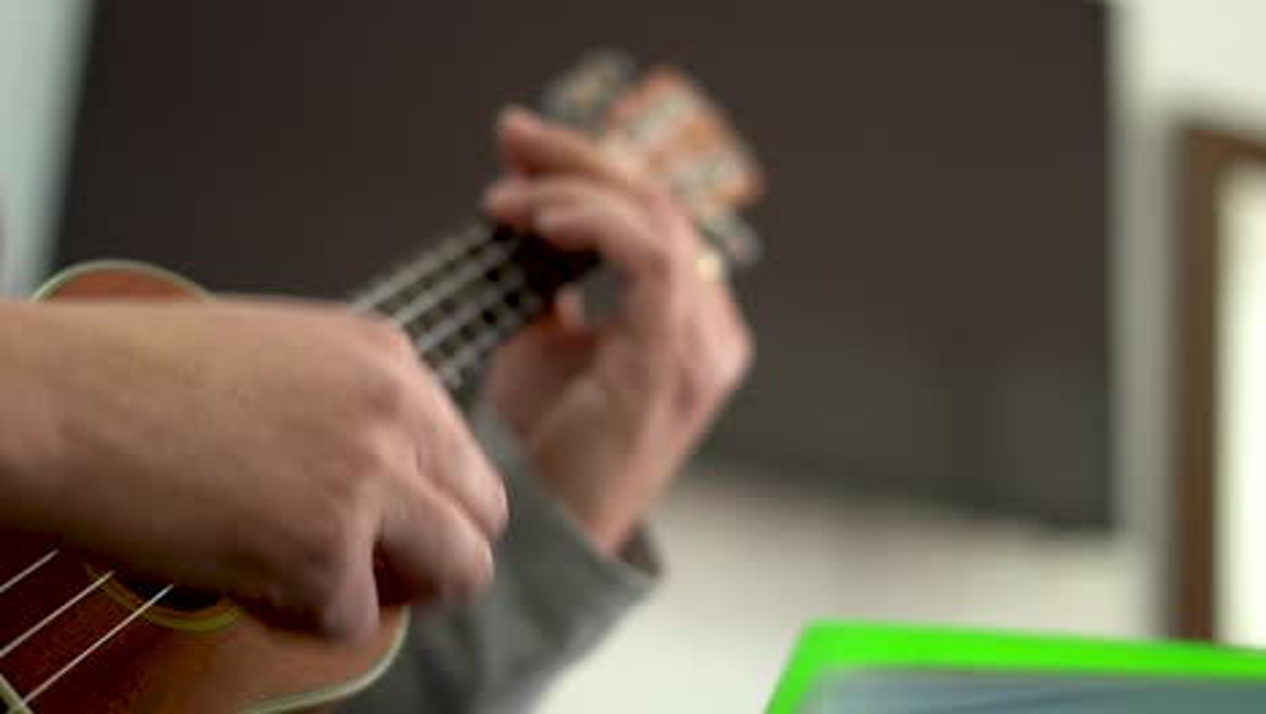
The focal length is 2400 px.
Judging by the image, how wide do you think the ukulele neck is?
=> 43 millimetres
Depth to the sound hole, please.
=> 655 millimetres
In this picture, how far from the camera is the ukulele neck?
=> 833 millimetres
